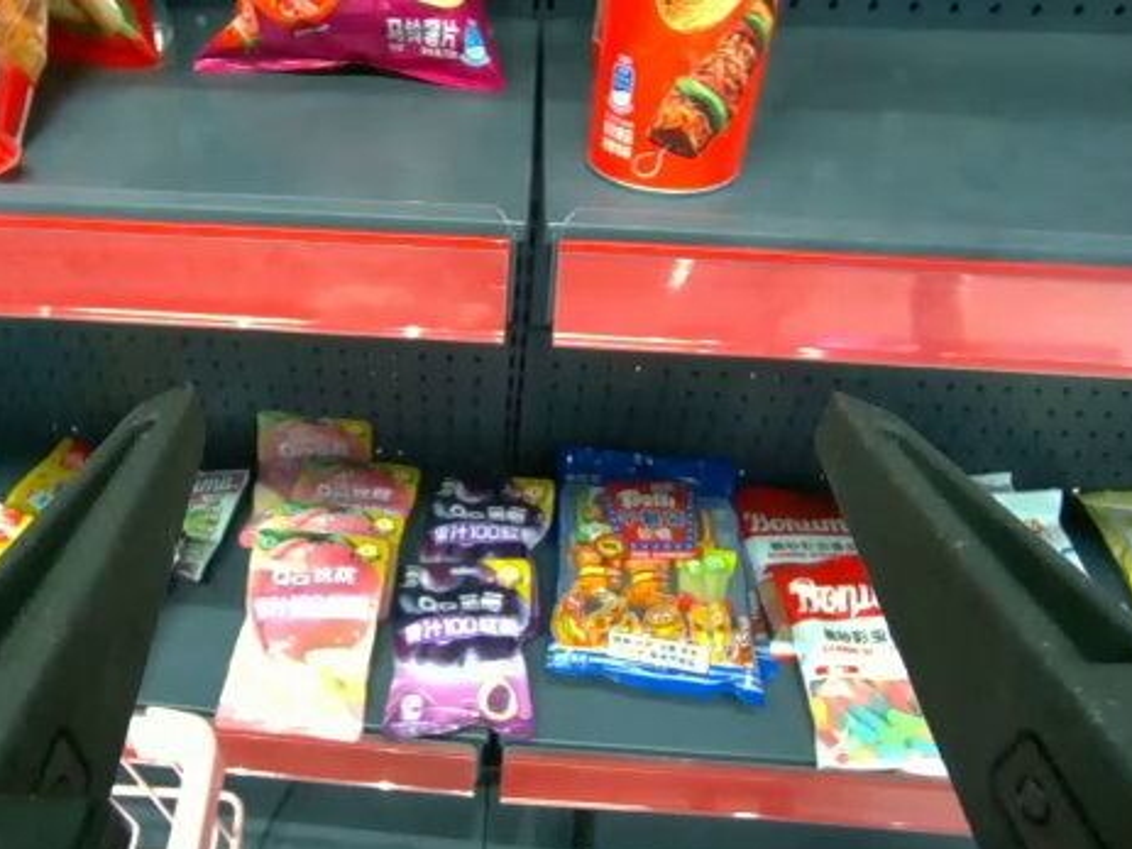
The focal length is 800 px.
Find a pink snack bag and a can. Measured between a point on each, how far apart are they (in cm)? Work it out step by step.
Pink snack bag: at (421, 37), depth ~ 40.9 cm
Can: at (683, 52), depth ~ 28.8 cm
Offset across the image ~ 12.2 cm
Depth offset = 40.9 - 28.8 = 12.1 cm
Straight-line distance = sqrt(offset across the image**2 + depth offset**2) = sqrt(12.2**2 + 12.1**2) = 17.2 cm
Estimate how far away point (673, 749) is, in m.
0.576
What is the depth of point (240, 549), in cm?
69.9
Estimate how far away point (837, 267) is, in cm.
28.2
